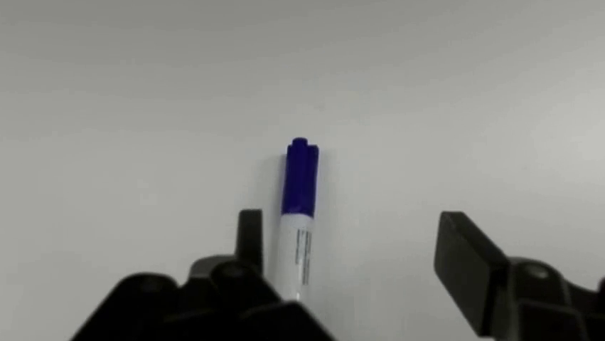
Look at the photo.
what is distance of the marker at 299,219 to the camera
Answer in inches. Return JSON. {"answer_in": 10}
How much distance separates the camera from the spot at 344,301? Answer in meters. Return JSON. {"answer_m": 0.25}
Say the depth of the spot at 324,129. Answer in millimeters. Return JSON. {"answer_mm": 273}
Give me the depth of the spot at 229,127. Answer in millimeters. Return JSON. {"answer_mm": 265}
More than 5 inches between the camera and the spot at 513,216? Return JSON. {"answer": true}
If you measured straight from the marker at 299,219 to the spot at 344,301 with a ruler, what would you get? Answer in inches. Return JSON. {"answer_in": 2}
